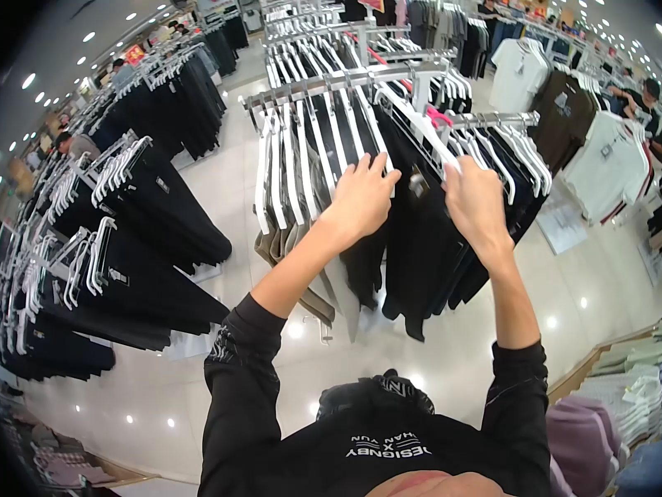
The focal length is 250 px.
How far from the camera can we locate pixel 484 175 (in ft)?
0.81

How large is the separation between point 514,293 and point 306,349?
61.01 inches

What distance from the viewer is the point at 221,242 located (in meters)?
1.90

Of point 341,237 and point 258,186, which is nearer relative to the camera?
point 341,237

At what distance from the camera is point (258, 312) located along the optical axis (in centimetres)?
32.5

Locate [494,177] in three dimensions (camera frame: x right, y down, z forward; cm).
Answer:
(19.3, -8.7, 24.9)

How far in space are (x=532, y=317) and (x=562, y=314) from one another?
1696 millimetres

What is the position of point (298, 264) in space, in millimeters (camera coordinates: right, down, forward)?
(-40, 19, 312)

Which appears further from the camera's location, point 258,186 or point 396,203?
point 396,203

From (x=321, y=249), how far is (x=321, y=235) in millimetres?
18

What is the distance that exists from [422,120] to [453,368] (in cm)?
154.8

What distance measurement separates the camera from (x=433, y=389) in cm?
139.2

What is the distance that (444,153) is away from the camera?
0.32m

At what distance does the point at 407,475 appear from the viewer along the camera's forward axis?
87 millimetres

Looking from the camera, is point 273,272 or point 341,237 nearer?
point 341,237

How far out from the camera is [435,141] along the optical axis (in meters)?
0.33

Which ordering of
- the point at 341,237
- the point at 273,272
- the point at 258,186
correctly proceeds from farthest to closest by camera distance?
the point at 258,186, the point at 273,272, the point at 341,237

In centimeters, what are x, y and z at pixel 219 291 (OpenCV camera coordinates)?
(-93.0, 34.1, 193.3)

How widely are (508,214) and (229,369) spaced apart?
85.5 centimetres

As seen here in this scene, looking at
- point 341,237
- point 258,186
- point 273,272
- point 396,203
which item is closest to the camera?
point 341,237

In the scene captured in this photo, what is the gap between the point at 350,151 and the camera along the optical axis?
0.44m

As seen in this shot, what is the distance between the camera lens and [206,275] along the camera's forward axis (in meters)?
1.99

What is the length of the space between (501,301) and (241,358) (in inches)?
14.06
